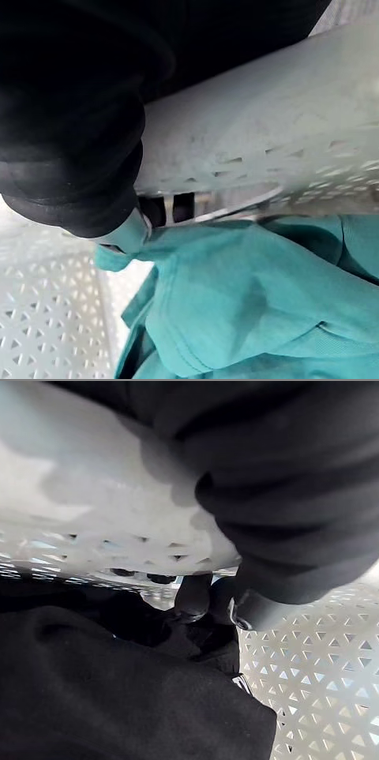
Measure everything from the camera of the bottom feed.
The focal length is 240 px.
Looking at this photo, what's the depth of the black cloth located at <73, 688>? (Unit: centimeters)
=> approximately 9.3 cm
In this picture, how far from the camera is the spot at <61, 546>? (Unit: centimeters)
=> approximately 8.0 cm
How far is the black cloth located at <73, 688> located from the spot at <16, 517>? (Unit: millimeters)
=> approximately 71 mm
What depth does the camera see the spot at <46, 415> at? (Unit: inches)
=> approximately 1.6 in
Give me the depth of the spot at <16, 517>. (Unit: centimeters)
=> approximately 5.8 cm
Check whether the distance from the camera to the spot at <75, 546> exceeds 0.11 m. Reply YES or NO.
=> NO
